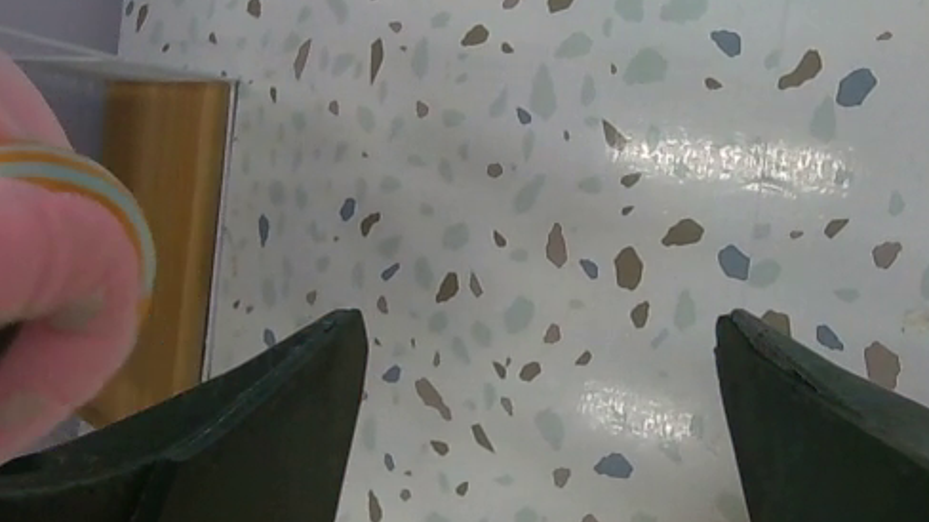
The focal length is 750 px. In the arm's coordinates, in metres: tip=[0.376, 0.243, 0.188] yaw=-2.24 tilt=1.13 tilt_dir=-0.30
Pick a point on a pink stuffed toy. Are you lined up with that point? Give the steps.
Pink stuffed toy: pixel (37, 240)
Spot straight below the gripper: (816, 324)
Gap right in the image ≈ -0.133 m
Gap up in the image ≈ 0.022 m
Image right, in the arm's axes = (cos(yaw), sin(yaw)) = (cos(-2.24), sin(-2.24)) = (-0.620, -0.784)
Image up, in the arm's axes = (-sin(yaw), cos(yaw)) = (0.784, -0.620)
Move = gap right · image right + gap up · image up = -0.133 · (-0.620, -0.784) + 0.022 · (0.784, -0.620) = (0.100, 0.091) m
Goal = tip + move = (0.376, 0.243) + (0.100, 0.091) = (0.476, 0.334) m
Distance to move = √(0.100² + 0.091²) = 0.135 m
Lined up (within 0.02 m)? 0.135 ≥ 0.02, so no
